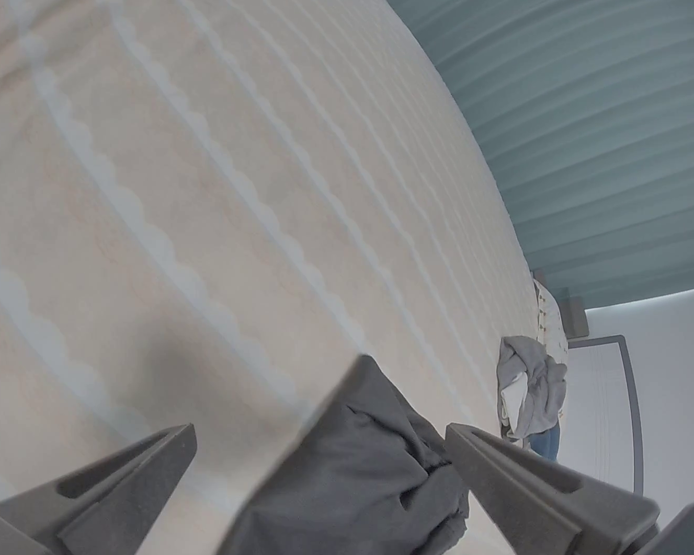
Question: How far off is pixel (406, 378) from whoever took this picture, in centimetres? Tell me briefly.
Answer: Looking through the camera, pixel (406, 378) is about 27.0 centimetres away.

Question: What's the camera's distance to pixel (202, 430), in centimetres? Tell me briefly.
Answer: Pixel (202, 430) is at a depth of 12.3 centimetres.

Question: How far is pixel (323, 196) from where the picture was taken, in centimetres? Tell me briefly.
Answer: The distance from the camera to pixel (323, 196) is 24.1 centimetres.

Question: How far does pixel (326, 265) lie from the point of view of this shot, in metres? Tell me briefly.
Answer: Pixel (326, 265) lies at roughly 0.223 metres from the camera.

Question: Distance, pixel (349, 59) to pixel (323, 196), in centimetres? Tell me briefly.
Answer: A string stretched from pixel (349, 59) to pixel (323, 196) would measure 29.8 centimetres.

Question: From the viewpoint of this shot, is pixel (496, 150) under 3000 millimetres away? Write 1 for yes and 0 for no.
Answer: 1

